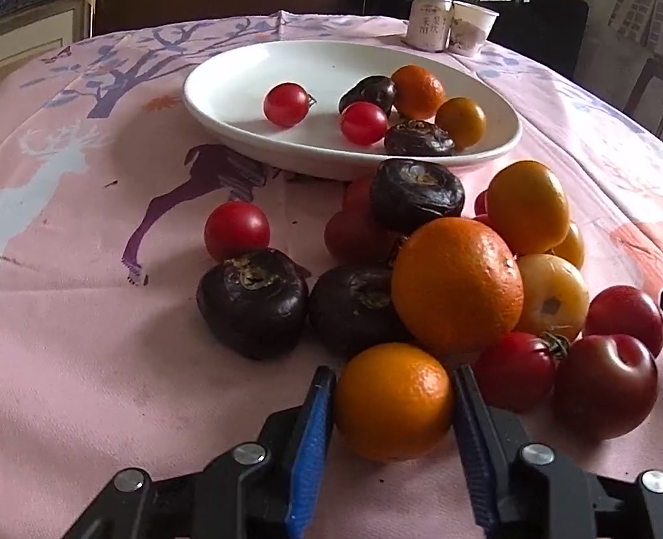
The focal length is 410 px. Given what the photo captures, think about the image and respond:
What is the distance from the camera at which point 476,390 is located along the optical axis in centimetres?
10.0

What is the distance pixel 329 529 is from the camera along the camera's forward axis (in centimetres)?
10.1

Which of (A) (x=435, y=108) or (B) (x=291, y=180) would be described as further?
(A) (x=435, y=108)

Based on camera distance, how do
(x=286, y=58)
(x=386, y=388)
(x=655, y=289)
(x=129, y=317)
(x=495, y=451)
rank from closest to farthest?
(x=495, y=451), (x=386, y=388), (x=129, y=317), (x=655, y=289), (x=286, y=58)

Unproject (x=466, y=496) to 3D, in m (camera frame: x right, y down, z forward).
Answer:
(0.040, 0.072, 0.107)

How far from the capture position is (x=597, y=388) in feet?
0.359

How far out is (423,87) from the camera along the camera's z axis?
0.897 ft

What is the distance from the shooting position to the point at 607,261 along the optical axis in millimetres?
203

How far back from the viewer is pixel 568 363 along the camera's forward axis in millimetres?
122

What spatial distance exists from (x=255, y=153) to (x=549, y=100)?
0.403 meters

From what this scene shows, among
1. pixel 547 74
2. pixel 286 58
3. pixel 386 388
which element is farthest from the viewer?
pixel 547 74

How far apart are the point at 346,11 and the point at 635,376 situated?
136.5cm

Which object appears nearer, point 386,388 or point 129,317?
point 386,388

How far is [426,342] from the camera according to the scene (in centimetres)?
12.8

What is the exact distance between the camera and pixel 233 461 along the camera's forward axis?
77 millimetres

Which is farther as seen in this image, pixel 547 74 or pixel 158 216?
pixel 547 74

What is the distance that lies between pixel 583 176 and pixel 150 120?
1.185ft

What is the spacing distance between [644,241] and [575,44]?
5.219ft

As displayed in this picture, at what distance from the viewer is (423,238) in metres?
0.129

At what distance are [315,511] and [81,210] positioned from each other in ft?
0.674

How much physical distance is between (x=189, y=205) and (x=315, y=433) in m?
0.162

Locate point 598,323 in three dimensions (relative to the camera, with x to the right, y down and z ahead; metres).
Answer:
(0.109, 0.022, 0.140)

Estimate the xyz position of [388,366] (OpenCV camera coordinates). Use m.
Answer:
(0.015, 0.027, 0.108)
